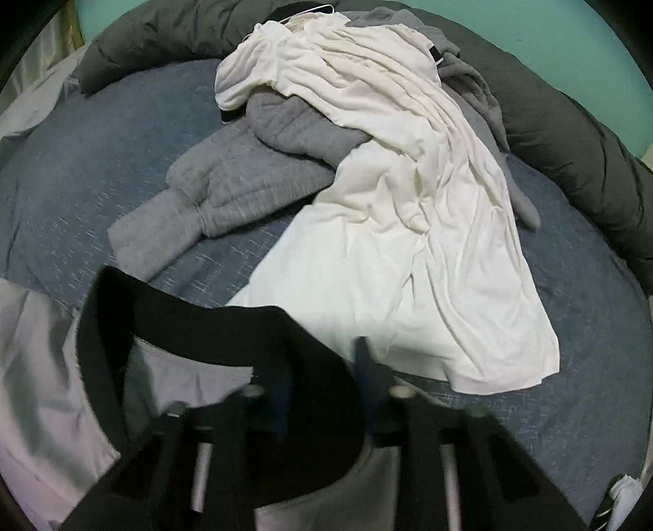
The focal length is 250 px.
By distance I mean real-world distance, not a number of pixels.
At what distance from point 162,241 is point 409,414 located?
9.10 inches

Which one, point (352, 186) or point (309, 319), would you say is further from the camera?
point (352, 186)

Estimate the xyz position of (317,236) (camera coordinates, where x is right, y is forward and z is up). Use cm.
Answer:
(-0.6, 19.2, 3.4)

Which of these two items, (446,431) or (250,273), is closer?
(446,431)

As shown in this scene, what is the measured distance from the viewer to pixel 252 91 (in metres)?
0.230

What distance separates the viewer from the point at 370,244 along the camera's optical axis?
0.191 metres

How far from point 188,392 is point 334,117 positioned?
25.6 centimetres

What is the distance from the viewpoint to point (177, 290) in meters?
0.175

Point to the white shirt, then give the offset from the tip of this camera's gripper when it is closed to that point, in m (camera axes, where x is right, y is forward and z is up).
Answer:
[408, 213], offset (0.068, 0.067, 0.092)

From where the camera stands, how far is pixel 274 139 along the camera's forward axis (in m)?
0.216

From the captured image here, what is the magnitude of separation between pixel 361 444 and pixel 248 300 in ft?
0.384

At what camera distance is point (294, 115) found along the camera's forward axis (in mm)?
216

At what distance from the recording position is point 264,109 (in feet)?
0.728

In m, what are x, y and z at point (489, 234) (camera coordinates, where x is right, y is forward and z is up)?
(0.155, 0.198, 0.043)

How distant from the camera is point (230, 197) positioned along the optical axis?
204 mm

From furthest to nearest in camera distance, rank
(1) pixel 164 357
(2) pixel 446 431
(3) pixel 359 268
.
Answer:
(3) pixel 359 268 → (1) pixel 164 357 → (2) pixel 446 431

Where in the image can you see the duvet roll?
(571, 131)

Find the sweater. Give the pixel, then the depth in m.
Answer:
(245, 184), 0.206 m

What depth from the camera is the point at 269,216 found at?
21.4cm

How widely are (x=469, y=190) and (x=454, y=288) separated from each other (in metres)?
0.101
